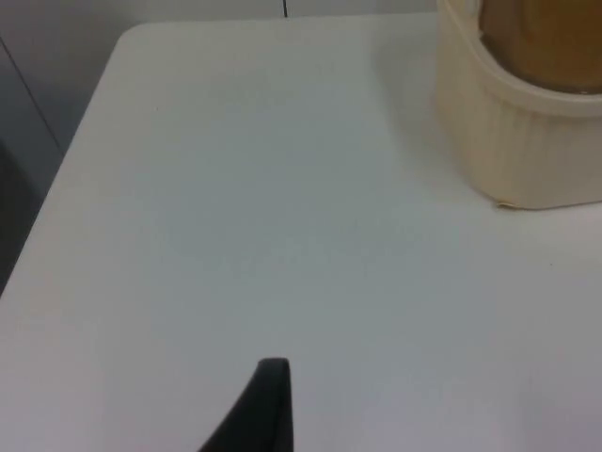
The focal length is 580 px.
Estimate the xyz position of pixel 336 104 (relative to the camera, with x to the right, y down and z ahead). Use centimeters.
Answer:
(3.4, -14.0, 61.8)

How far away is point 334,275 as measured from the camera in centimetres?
46.3

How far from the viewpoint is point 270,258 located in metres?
0.48

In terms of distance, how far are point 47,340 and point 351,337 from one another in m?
0.23

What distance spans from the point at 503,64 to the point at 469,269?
15.7cm

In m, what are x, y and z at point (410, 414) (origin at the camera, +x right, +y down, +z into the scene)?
(0.070, 0.117, 0.382)

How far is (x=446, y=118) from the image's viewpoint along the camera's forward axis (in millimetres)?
578

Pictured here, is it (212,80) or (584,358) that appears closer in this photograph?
(584,358)

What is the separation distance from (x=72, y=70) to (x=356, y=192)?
52.0 cm

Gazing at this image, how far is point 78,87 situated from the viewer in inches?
33.42

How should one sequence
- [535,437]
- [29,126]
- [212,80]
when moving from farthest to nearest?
[29,126] → [212,80] → [535,437]

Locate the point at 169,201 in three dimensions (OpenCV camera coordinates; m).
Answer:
(-0.125, -0.033, 0.534)

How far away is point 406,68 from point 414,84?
3.2cm

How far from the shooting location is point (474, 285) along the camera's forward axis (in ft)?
1.47

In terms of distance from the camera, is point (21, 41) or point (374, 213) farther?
point (21, 41)

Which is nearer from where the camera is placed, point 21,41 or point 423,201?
point 423,201

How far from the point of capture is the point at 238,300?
452 mm

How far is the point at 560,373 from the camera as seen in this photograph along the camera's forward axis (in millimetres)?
396

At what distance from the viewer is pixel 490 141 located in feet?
1.51

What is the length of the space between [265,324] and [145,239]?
0.14 meters

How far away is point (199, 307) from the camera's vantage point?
1.476 feet

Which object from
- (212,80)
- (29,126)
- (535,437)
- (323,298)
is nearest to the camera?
(535,437)

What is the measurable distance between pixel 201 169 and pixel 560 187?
1.054 ft
